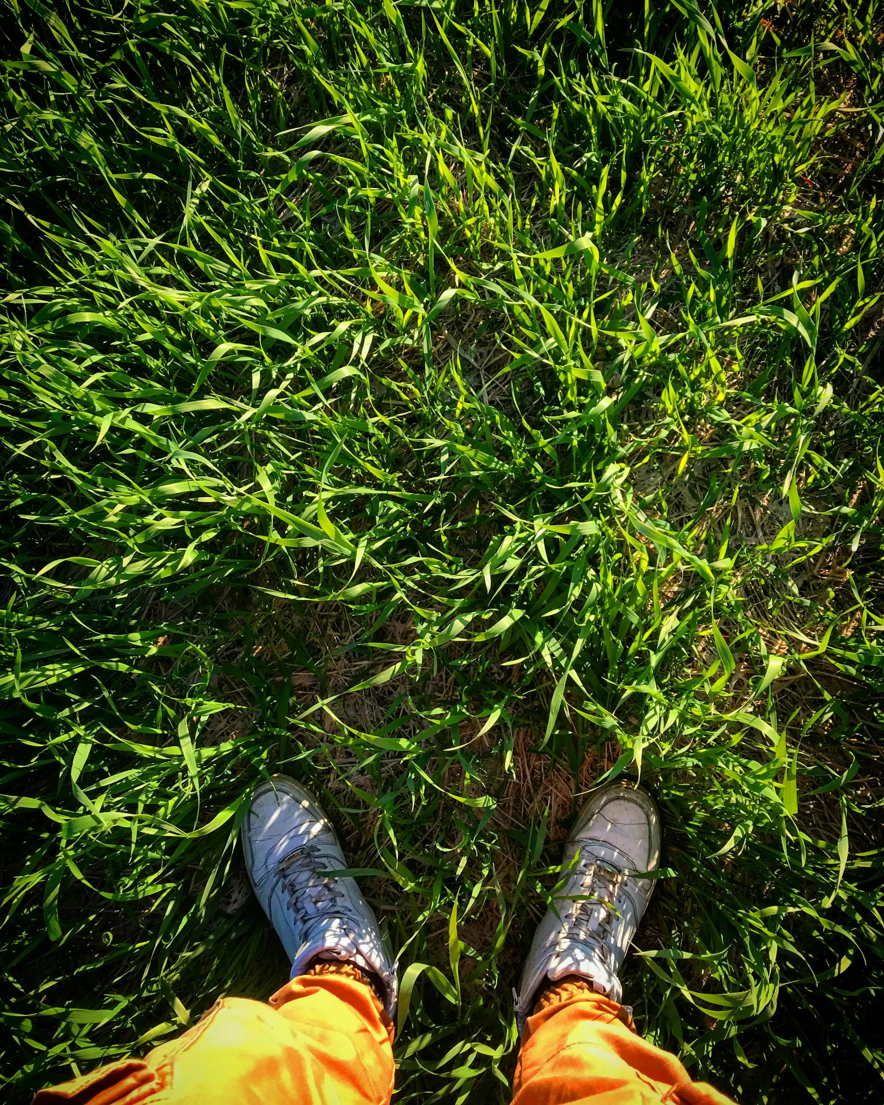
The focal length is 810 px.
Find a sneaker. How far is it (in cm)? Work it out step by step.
Position in the image: (595, 896)
Opposite edges: (520, 1033), (640, 788)
Size in pixels = sqrt((640 - 520)^2 + (1033 - 788)^2) = 273 px
Actual size ≈ 25.0 cm
Distance from the camera = focal length * actual size / size in pixels = 810 * 25.0 / 273 = 74.2 cm
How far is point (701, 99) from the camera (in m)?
0.74
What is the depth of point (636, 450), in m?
0.78
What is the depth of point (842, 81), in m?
0.84
